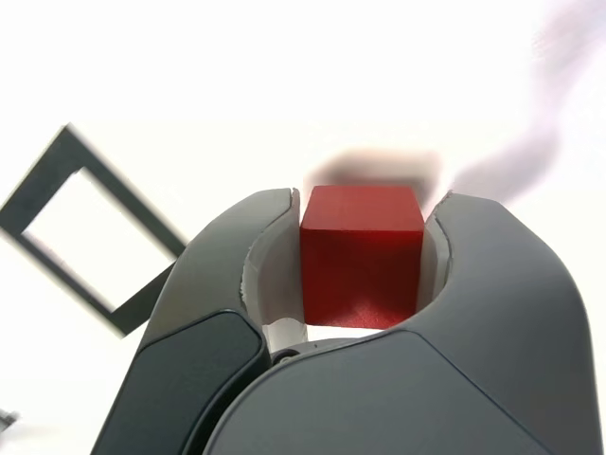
Between the point at 191,43 and the point at 166,248, what's closest to the camera? -> point at 191,43
Depth of the point at 561,111 from the viewer? Report lengths in centimetres. -> 14.7
Say the depth of the point at 347,132. Report lengths in centimetres. -> 16.4
camera to the point at 196,58 longer than camera to the point at 204,194? Answer yes or no. -> no
How far away does the point at 605,278 sit from the point where this was shot? Report lengths in centimetres. -> 17.4
